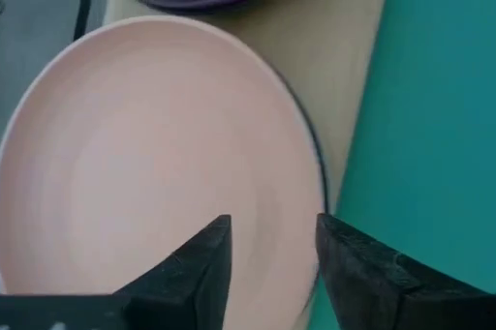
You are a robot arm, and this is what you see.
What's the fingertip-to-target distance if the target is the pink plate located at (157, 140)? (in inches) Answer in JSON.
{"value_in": 4.5}
